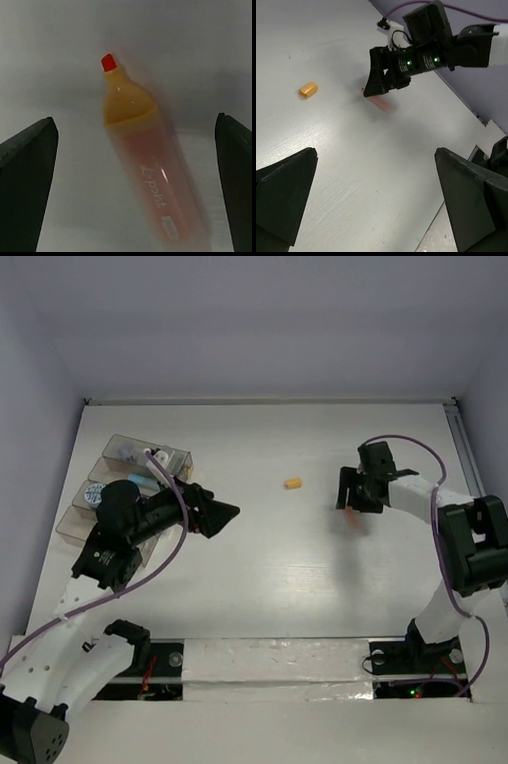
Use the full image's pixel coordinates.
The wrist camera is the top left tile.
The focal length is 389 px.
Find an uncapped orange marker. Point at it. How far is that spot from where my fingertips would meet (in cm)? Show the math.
Where the fingertips would meet: pixel (135, 124), depth ~ 14.9 cm
Uncapped orange marker: pixel (154, 169), depth ~ 16.1 cm
Ahead = object depth - fingertip depth = 16.1 - 14.9 = 1.2 cm
Right of the fingertips ~ 0.7 cm
Down from the fingertips ~ 2.1 cm
Straight-line distance = sqrt(ahead**2 + right**2 + down**2) = sqrt(1.2**2 + 0.7**2 + 2.1**2) = 2.5 cm
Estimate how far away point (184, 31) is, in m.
0.150
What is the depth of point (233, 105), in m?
0.157
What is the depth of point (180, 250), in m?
0.185
